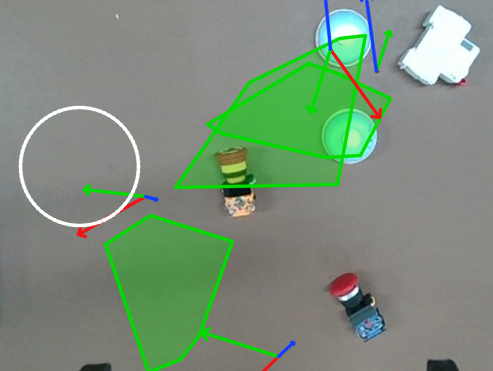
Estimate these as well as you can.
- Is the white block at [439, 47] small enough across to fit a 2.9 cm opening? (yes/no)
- no
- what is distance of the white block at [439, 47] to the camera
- Measured from the camera, the white block at [439, 47] is 58.4 cm away.
